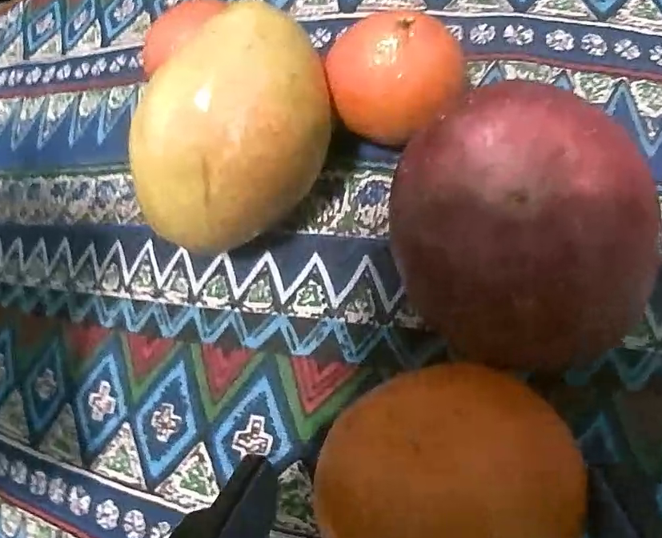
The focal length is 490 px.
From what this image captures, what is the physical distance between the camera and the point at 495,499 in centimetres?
7.3

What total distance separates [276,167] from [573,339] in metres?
0.092

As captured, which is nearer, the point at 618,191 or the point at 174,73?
the point at 618,191

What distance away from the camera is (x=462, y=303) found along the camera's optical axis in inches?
4.12

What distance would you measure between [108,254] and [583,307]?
0.180m

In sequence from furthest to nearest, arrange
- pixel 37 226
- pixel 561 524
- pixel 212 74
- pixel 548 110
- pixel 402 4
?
1. pixel 37 226
2. pixel 402 4
3. pixel 212 74
4. pixel 548 110
5. pixel 561 524

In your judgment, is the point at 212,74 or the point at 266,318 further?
the point at 266,318

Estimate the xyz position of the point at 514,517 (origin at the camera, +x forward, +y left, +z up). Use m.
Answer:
(0.072, -0.030, -0.042)

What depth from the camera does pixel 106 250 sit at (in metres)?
0.197

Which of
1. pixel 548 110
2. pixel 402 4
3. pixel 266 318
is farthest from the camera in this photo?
pixel 402 4

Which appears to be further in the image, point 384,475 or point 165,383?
point 165,383

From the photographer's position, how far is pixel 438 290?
10.8 cm

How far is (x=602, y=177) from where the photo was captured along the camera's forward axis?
9.0cm

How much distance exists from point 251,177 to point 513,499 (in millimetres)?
106

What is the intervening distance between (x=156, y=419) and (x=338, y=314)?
0.253 ft

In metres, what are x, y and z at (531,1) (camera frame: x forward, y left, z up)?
(0.174, -0.076, 0.116)

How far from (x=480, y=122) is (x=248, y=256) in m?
0.099

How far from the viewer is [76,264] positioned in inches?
7.89

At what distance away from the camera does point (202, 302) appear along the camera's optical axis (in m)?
0.178

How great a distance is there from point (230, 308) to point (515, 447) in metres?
0.119

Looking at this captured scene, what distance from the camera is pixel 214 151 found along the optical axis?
5.24 inches

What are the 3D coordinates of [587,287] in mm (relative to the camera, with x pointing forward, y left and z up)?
(90, -51, -3)

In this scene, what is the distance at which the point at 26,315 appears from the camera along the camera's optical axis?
200 mm
